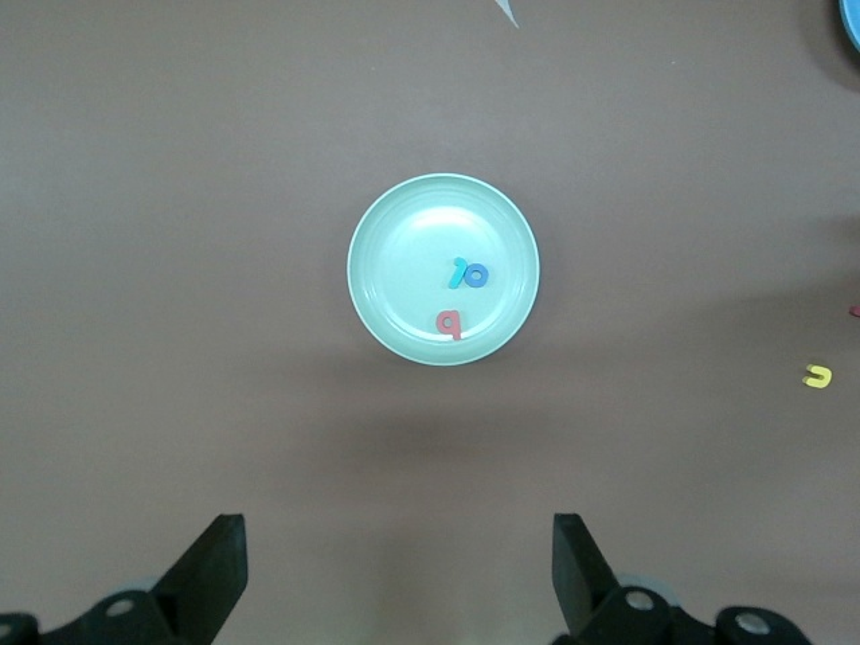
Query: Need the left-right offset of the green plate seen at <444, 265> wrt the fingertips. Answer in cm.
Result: right 2.0cm
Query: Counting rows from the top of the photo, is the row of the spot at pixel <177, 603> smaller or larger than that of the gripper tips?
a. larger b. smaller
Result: a
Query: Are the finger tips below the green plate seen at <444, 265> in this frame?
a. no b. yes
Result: b
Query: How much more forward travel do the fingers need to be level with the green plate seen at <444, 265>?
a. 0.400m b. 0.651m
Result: a
